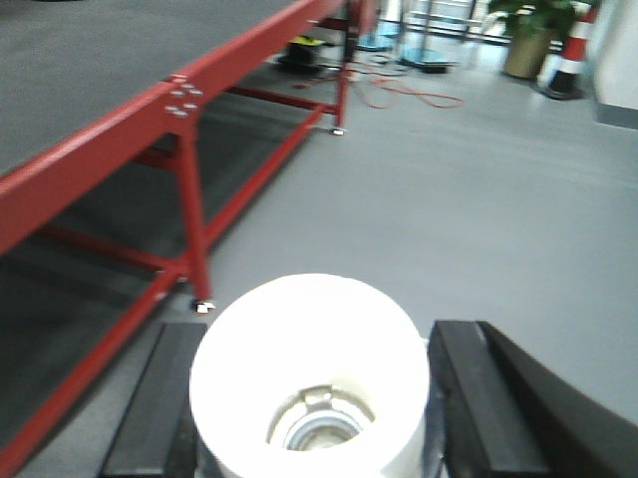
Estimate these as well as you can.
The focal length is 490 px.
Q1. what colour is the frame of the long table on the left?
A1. Red.

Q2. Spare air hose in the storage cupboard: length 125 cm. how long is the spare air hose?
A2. The spare air hose is 125 cm long.

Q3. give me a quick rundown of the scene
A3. A white round part with a metal fitting in its middle sits at the bottom of the view, between two dark gripper fingers. Behind it is an indoor grey floor with a long, dark-topped table on a metal frame to the left. A potted plant, a traffic cone and some loose cable are in the background.

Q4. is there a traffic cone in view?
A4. Yes, there's one at the top right, partly cut off by the edge of the photo.

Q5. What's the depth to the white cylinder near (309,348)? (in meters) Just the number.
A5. 0.13

